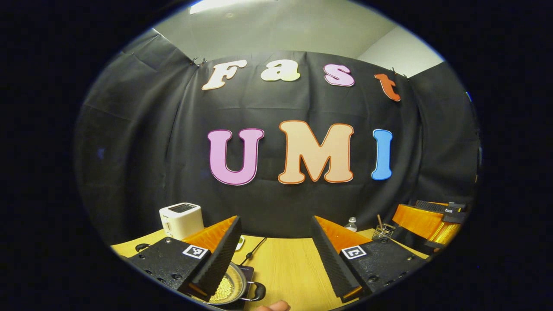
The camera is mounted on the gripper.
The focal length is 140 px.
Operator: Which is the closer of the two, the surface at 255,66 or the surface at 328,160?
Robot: the surface at 328,160
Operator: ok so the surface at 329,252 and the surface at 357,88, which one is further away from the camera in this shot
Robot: Probably the surface at 357,88.
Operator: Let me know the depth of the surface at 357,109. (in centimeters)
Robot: Maybe 57.7 centimeters.
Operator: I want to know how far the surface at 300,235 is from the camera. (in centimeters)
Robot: Somewhere near 57.8 centimeters.
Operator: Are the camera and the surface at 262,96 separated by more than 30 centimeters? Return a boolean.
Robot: true
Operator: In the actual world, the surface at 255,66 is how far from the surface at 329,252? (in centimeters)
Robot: Approximately 93.5 centimeters.
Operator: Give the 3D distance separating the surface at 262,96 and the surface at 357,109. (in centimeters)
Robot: Looks like 49.3 centimeters.
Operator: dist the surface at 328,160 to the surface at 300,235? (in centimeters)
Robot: About 43.5 centimeters.
